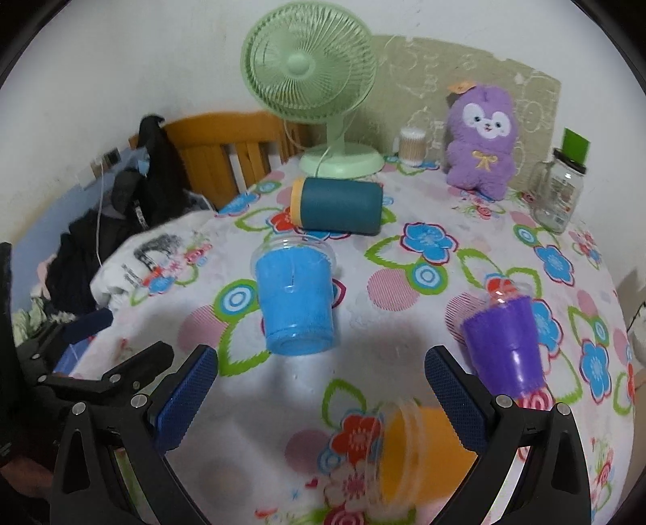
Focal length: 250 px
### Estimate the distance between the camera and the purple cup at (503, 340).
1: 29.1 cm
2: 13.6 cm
2

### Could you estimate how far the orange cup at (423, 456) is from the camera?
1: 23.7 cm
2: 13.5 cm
2

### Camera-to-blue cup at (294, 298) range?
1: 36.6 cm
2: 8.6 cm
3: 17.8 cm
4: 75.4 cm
3

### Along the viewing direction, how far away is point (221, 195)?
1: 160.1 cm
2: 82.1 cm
2

